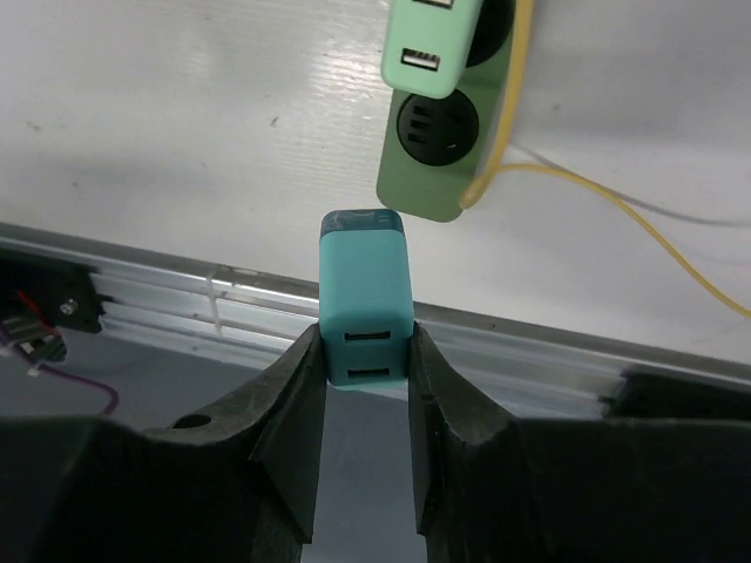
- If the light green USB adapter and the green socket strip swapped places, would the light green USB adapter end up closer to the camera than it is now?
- No.
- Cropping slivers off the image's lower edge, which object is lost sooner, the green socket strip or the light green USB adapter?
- The green socket strip.
